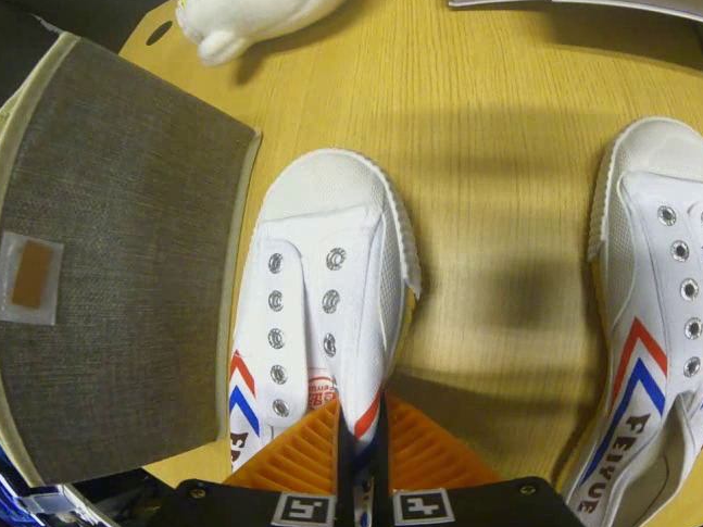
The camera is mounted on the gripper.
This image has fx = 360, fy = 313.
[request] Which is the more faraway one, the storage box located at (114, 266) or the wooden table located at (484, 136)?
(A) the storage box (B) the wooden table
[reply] B
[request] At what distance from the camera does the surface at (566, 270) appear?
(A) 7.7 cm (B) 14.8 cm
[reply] B
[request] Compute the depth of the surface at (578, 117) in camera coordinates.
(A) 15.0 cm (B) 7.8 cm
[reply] A
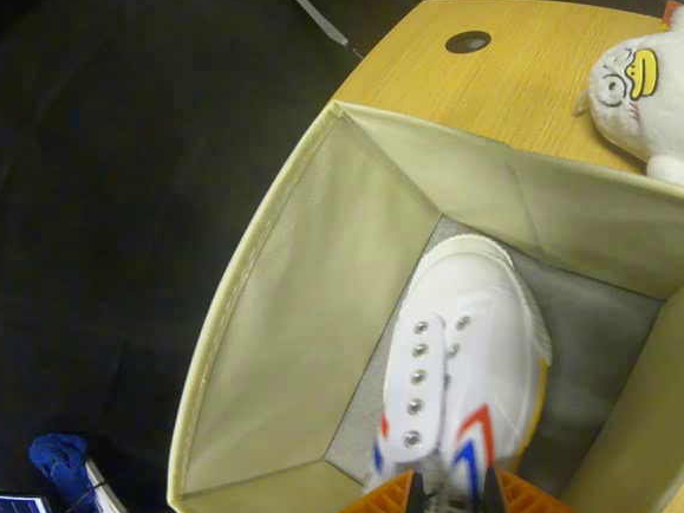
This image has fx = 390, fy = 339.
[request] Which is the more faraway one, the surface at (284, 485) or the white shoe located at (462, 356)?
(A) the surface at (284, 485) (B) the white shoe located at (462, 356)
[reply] A
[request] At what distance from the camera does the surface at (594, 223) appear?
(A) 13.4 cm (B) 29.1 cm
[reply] A
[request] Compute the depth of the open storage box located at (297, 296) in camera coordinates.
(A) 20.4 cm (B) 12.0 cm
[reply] A
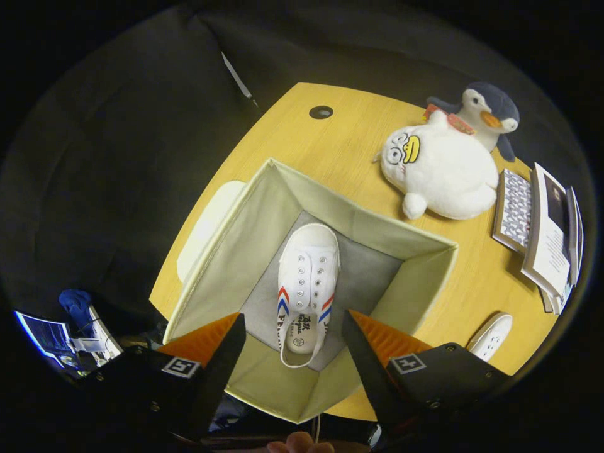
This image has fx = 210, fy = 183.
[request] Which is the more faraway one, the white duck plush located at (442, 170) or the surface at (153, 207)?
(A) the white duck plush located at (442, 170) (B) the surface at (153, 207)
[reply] B
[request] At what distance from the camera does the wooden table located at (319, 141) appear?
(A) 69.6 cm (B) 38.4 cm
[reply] B
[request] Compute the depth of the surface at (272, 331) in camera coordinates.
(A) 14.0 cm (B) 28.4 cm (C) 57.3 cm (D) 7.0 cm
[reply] B
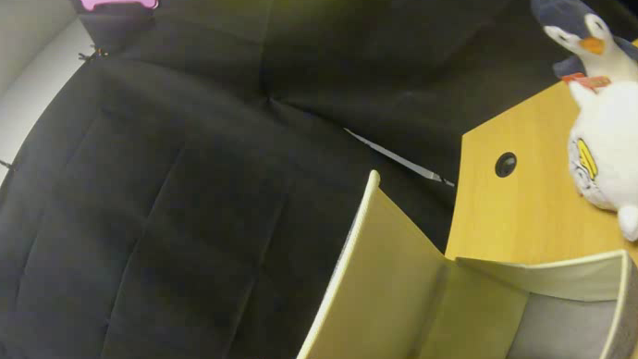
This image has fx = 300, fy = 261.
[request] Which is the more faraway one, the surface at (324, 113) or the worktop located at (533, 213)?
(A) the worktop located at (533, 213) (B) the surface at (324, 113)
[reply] B
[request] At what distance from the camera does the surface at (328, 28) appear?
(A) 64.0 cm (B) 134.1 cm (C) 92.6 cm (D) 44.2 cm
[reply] A
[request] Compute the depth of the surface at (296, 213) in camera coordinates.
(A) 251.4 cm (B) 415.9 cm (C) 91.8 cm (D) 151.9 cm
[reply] C
